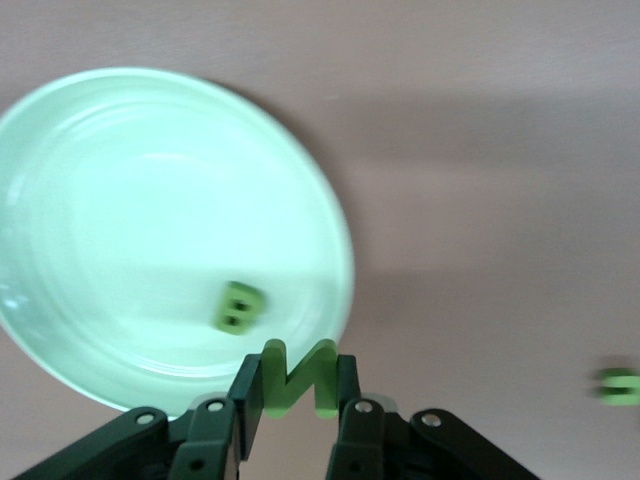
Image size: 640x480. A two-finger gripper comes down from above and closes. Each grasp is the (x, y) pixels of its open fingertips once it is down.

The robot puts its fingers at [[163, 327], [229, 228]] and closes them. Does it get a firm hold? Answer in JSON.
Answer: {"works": false, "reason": "misses"}

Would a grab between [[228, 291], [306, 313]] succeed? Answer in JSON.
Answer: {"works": false, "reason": "finger_hits_object"}

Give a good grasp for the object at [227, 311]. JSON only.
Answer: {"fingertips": [[203, 294], [280, 320]]}

